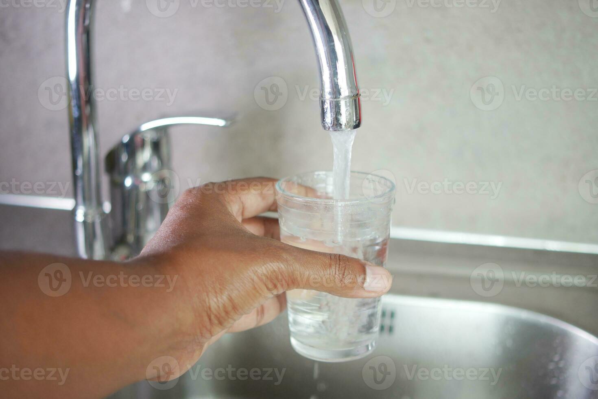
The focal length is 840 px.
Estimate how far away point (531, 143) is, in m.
0.632
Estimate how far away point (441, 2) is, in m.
0.608
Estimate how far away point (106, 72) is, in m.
0.676
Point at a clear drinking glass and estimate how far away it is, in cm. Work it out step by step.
Position in the image: (335, 236)
Endpoints: (332, 173), (333, 360)
Size in pixels = sqrt((333 - 332)**2 + (360 - 173)**2) = 187 px
Physical size ~ 11.2 cm
Distance from the camera = focal length * physical size / size in pixels = 840 * 11.2 / 187 = 50.3 cm
